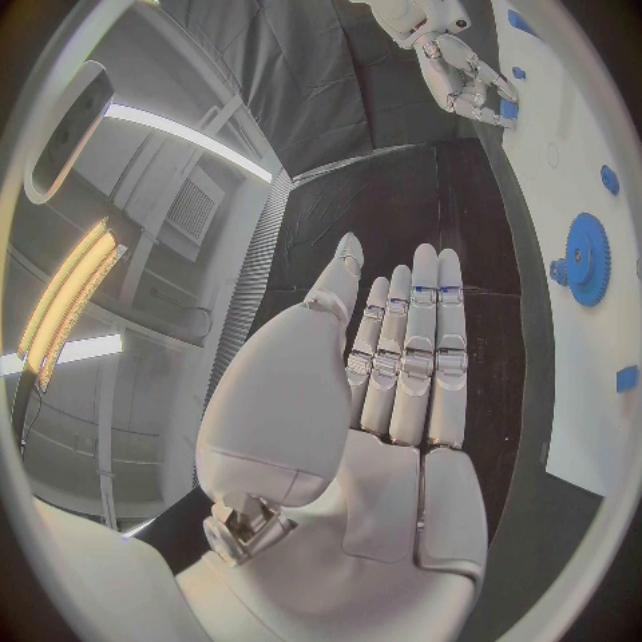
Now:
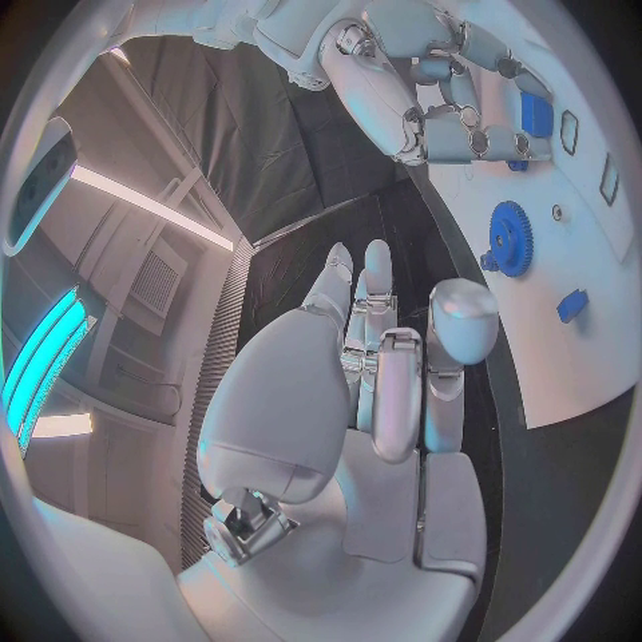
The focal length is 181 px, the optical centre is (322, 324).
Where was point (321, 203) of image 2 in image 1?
[371, 144]
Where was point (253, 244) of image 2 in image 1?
[293, 178]
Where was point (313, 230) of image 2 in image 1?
[360, 171]
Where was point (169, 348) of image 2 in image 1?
[202, 274]
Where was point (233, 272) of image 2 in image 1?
[270, 205]
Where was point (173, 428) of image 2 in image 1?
[201, 349]
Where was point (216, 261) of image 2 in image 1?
[253, 192]
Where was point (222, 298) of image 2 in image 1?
[258, 229]
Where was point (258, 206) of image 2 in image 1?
[302, 138]
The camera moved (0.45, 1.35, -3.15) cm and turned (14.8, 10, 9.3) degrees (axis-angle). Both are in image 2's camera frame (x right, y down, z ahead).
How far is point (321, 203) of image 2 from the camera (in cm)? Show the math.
Same point in image 1: (371, 144)
Lens distortion: too large to triangulate
Estimated depth ≈ 120.4 cm
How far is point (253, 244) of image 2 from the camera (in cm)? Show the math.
Same point in image 1: (293, 178)
Lens distortion: too large to triangulate
Estimated depth ≈ 147.2 cm
